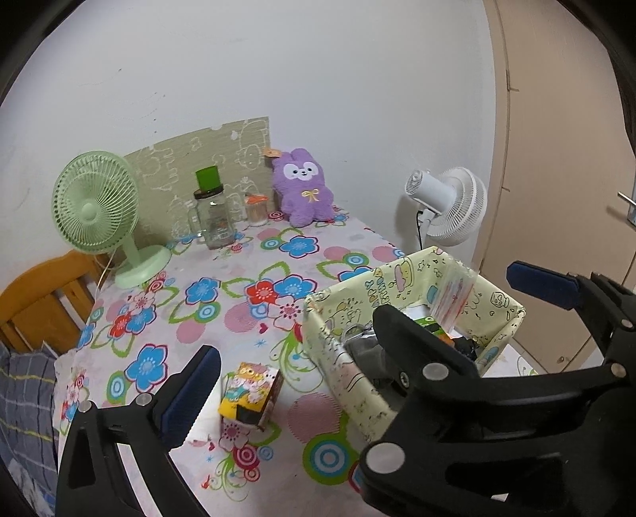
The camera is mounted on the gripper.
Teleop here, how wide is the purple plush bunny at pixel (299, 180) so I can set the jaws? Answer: My estimate is 11.9 cm.
